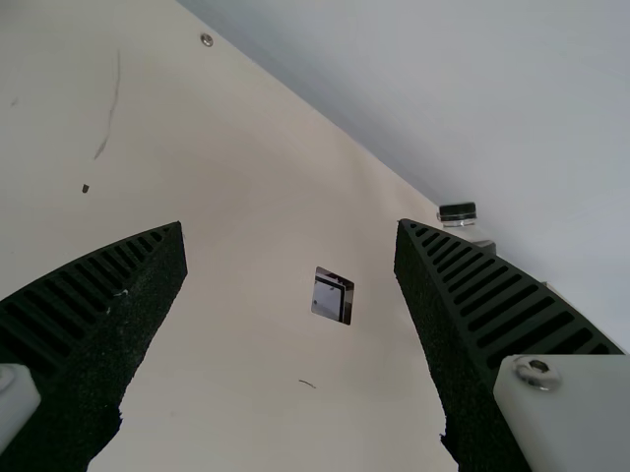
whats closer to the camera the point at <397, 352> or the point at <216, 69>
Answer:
The point at <216, 69>.
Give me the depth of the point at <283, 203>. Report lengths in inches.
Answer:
16.5 inches.
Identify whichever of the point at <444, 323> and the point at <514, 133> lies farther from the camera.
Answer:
The point at <514, 133>.
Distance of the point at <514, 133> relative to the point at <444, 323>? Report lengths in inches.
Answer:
21.3 inches.
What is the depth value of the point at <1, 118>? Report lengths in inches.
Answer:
10.1 inches.
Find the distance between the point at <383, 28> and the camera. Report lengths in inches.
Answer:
17.1 inches.
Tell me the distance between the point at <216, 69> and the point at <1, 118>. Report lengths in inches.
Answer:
7.9 inches.
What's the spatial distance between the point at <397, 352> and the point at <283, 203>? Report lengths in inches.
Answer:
9.5 inches.
